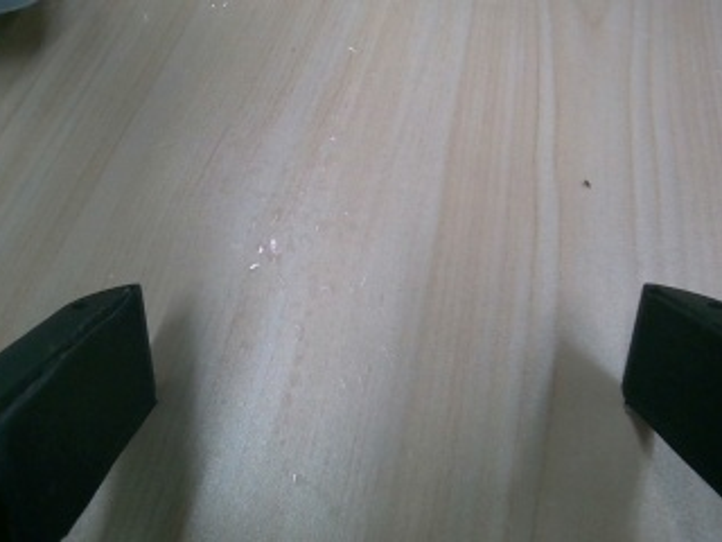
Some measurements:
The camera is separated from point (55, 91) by 130 millimeters.
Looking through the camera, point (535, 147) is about 128 millimeters away.
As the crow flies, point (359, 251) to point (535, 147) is 55 millimeters.
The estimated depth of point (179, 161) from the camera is 121 millimeters.
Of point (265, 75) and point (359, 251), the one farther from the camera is point (265, 75).
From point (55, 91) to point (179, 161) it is 45 millimeters.
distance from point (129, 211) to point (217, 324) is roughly 37 millimeters
